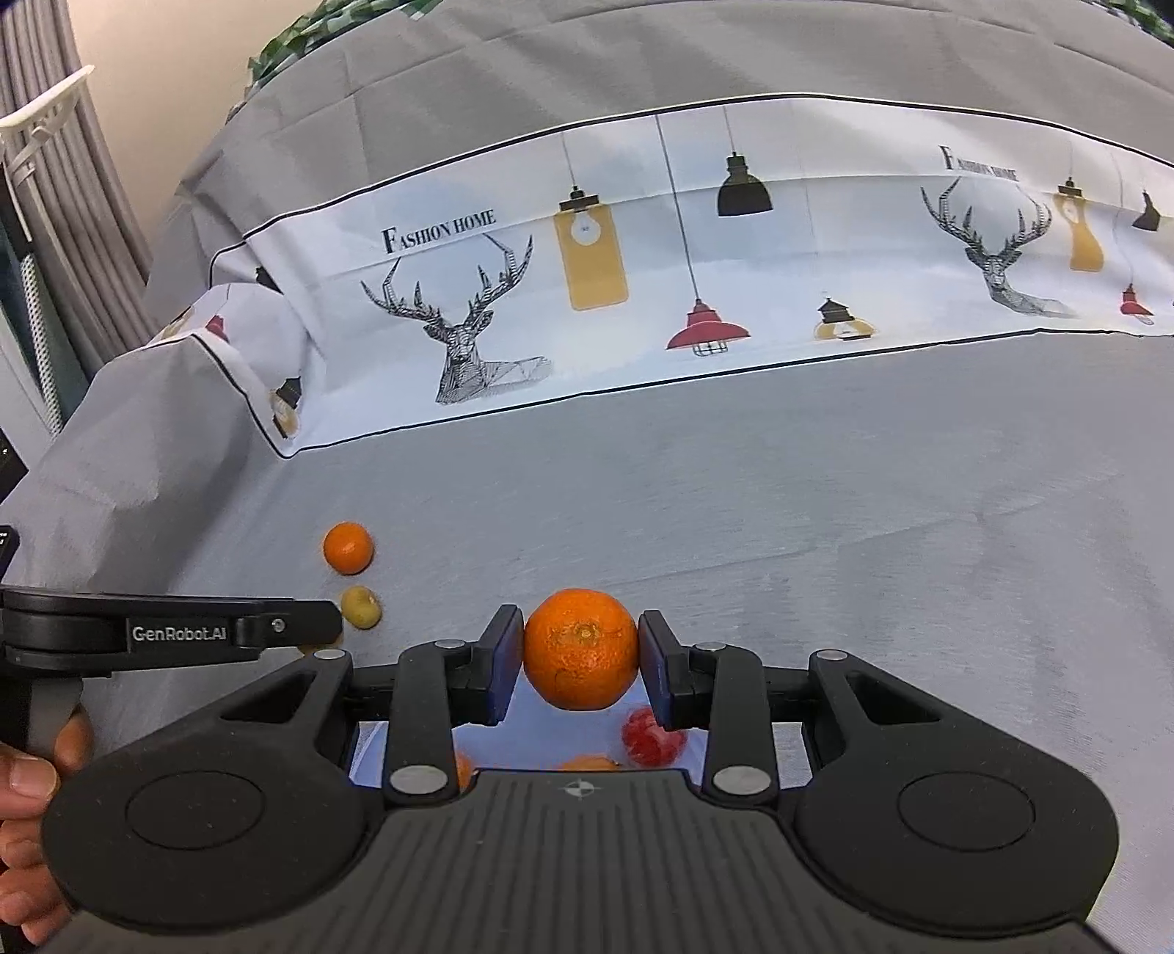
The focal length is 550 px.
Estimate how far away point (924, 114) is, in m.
0.395
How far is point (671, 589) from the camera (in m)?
0.323
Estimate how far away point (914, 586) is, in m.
0.274
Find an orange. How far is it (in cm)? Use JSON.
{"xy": [582, 650], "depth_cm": 13.0}
